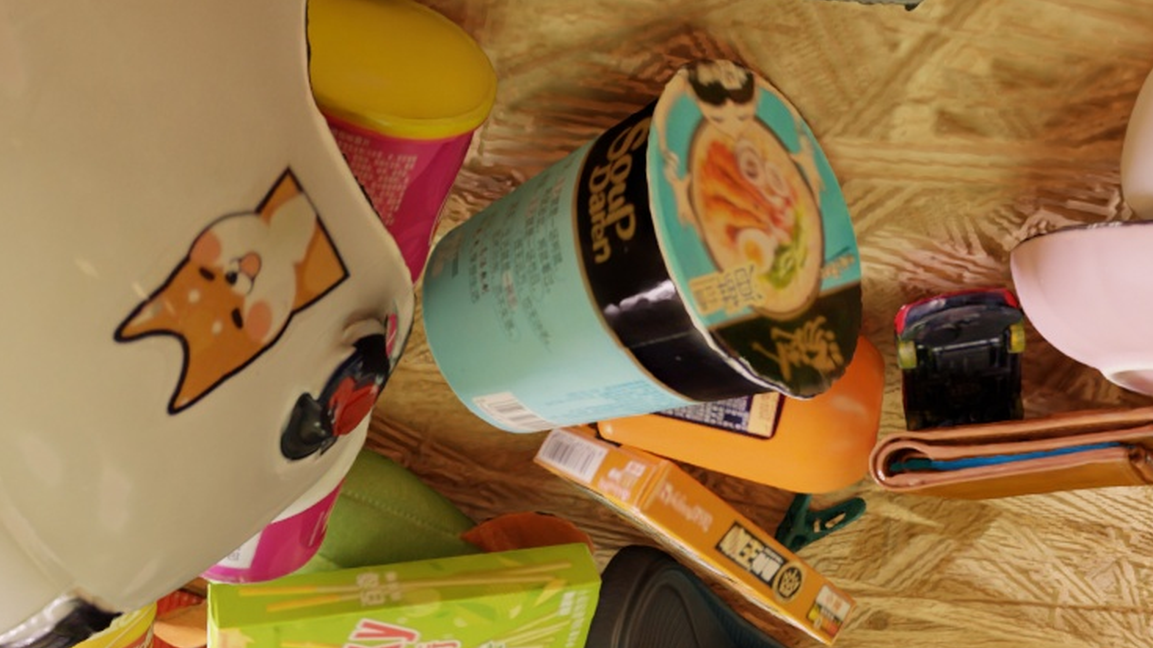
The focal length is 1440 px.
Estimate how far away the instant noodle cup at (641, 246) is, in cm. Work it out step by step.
Opposite edges: (422, 290), (863, 290)
Real span ≈ 14.6 cm
Span in pixels = 863 - 422 = 441 px
Depth = focal length × real span / span in pixels = 1440 × 14.6 / 441 = 47.7 cm
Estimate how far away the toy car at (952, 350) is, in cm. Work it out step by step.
Opposite edges: (960, 291), (960, 426)
Real span ≈ 5.2 cm
Span in pixels = 426 - 291 = 135 px
Depth = focal length × real span / span in pixels = 1440 × 5.2 / 135 = 55.5 cm
